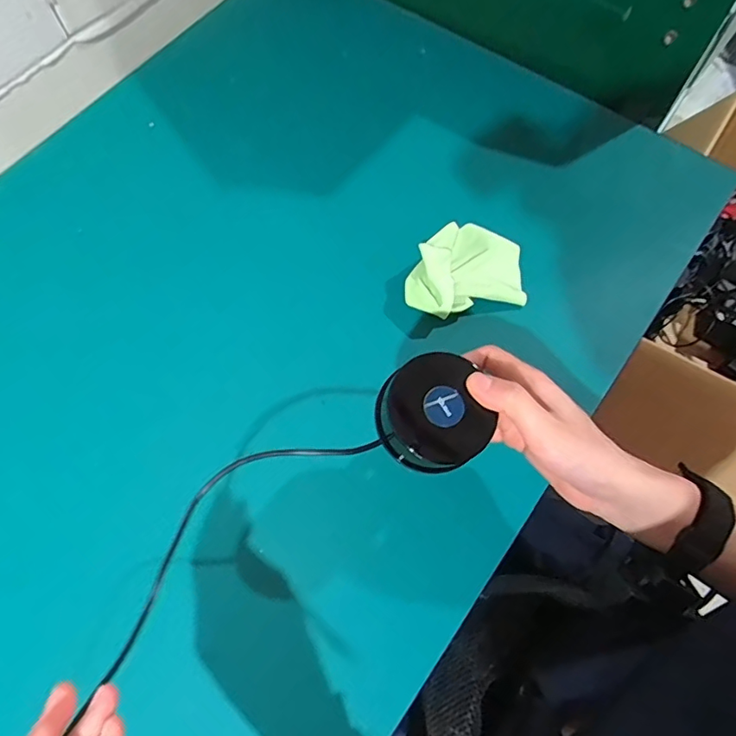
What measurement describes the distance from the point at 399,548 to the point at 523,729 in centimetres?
13.8

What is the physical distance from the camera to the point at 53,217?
537mm

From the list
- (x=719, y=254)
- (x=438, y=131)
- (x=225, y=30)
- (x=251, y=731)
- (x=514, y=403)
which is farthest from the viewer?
(x=719, y=254)

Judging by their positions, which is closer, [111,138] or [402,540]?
[402,540]

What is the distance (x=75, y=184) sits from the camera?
54.5 cm

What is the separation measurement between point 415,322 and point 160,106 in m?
0.383

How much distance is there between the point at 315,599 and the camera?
391 millimetres

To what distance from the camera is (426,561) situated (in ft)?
1.336

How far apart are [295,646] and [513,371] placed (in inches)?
9.70

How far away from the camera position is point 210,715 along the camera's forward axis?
1.190 ft

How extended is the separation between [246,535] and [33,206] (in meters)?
0.401

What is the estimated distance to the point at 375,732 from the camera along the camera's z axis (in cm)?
35.4

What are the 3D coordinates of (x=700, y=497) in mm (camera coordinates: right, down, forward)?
(203, 79, 324)

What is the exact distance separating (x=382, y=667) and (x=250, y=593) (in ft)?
0.353

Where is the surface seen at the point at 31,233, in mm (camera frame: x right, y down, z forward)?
(-337, -134, 532)

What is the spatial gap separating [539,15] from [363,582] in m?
0.583

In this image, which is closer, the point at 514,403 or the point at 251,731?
the point at 514,403

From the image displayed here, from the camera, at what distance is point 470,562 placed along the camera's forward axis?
0.404 m

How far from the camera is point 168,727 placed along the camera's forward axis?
36.0 centimetres

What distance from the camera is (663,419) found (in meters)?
0.690

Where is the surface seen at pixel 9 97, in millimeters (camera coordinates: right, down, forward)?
(-344, -260, 510)

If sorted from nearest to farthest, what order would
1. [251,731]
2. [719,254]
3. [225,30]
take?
[251,731]
[225,30]
[719,254]
